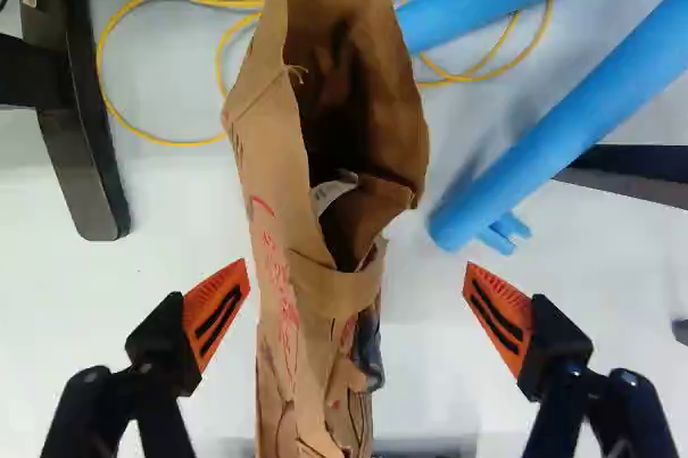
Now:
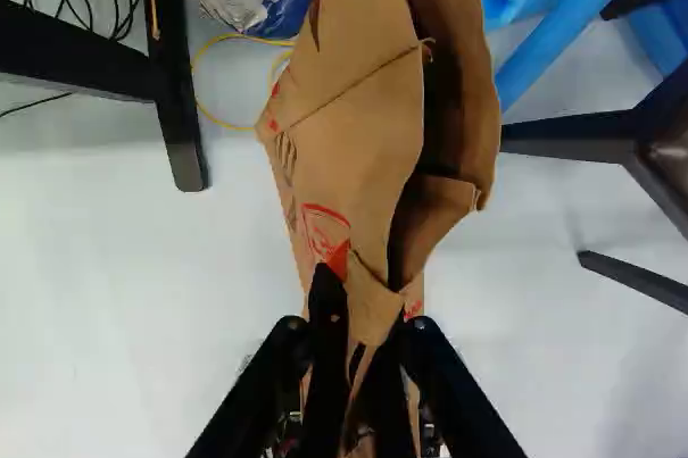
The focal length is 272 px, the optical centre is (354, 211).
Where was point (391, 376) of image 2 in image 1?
on the gripper
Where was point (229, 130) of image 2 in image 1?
[151, 144]
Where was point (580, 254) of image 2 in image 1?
[677, 323]
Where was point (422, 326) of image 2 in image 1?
on the gripper
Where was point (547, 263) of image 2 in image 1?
[632, 337]
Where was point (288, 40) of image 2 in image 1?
[240, 0]
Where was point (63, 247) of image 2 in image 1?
out of view
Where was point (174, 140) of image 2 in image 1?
[68, 164]
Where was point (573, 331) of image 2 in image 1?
hidden
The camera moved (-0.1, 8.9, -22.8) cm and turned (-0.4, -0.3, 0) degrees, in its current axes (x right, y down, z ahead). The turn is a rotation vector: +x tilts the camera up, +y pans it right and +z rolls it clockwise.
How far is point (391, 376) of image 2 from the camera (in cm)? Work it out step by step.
Same point in image 1: it moves with the camera, so can't triangulate
Depth by eye ≈ 10.2 cm
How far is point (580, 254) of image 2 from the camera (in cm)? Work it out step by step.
Same point in image 1: (677, 323)
Lens distortion: too large to triangulate
Depth by eye ≈ 68.5 cm
